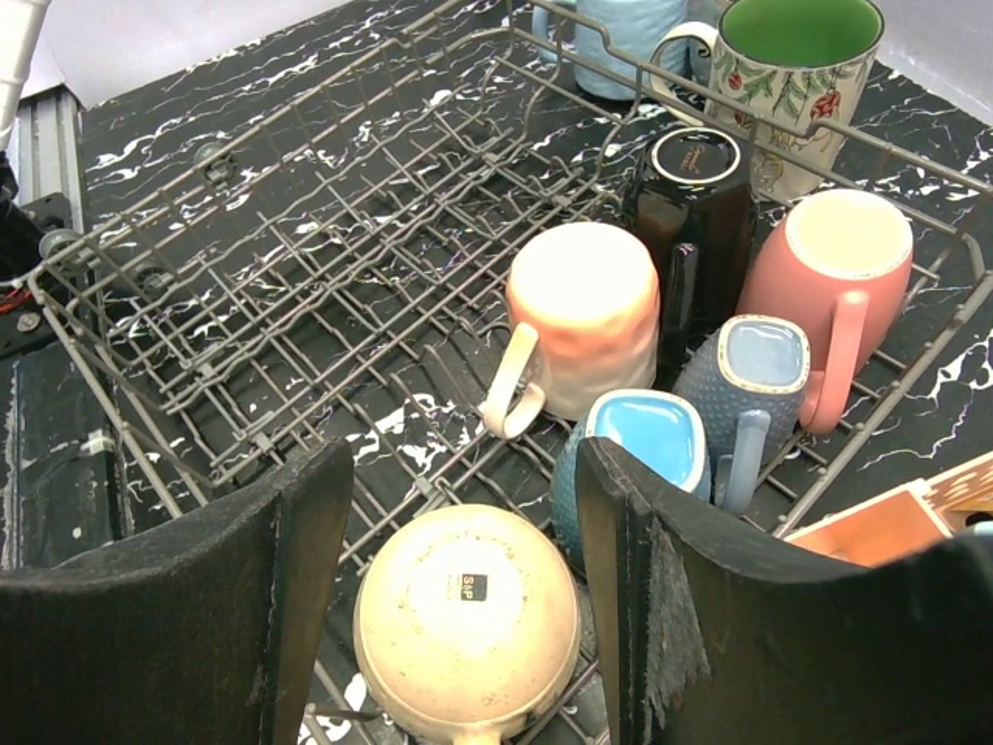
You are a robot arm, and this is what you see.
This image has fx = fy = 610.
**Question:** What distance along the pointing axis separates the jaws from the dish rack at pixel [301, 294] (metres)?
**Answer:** Roughly 0.282 metres

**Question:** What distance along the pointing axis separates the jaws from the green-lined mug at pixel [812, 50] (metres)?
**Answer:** Roughly 0.365 metres

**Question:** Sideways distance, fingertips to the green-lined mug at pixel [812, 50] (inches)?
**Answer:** Right: 9.3 inches

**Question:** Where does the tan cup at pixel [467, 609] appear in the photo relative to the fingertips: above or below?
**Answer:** Below

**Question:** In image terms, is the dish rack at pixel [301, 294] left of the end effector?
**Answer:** Yes

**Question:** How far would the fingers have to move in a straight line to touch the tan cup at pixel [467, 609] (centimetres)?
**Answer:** Roughly 11.6 centimetres

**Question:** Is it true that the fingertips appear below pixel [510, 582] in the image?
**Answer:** No

